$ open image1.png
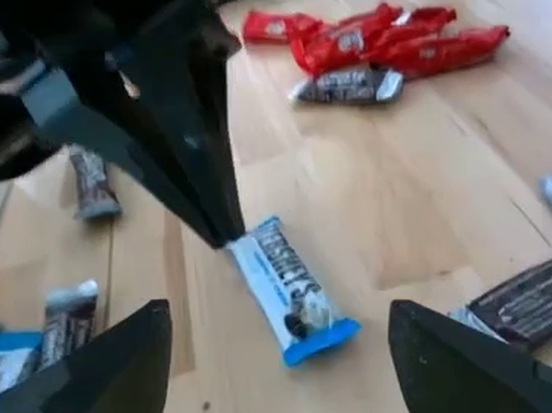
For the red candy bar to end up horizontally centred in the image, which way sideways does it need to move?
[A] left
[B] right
[A] left
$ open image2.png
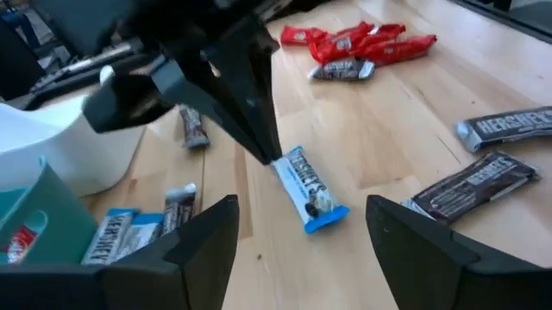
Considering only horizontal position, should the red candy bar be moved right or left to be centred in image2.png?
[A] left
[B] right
[A] left
